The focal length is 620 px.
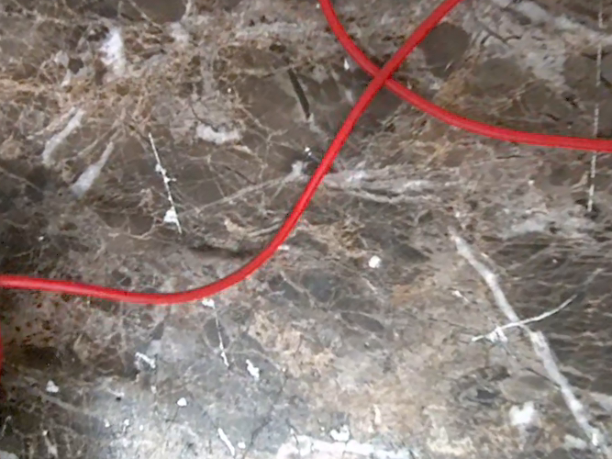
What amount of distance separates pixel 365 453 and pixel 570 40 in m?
0.145

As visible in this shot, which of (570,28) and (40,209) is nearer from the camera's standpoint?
(570,28)

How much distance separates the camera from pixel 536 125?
199 millimetres

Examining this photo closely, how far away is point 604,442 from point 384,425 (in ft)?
0.233

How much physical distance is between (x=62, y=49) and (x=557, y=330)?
193 mm

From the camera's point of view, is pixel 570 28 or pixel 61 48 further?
pixel 61 48

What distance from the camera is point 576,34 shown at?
0.194 meters

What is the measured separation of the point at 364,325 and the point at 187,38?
111mm

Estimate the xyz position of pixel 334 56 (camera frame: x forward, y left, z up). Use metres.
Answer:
(0.205, -0.009, 0.054)

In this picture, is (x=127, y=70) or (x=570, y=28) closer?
(x=570, y=28)

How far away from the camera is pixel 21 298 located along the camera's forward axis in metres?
0.232

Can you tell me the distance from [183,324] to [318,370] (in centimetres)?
5.1

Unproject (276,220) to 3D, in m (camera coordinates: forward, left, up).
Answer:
(0.215, 0.010, 0.003)

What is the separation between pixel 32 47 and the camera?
220 mm

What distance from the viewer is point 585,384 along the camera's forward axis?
0.677 ft

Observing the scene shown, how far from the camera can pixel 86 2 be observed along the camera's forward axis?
21.5cm

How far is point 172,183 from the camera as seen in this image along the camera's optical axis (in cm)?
21.8

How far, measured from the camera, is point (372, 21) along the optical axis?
0.663 ft

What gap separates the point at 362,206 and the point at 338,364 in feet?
0.173

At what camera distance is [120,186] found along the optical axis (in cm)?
22.1

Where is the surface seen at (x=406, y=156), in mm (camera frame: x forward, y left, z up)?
(206, -33, 23)
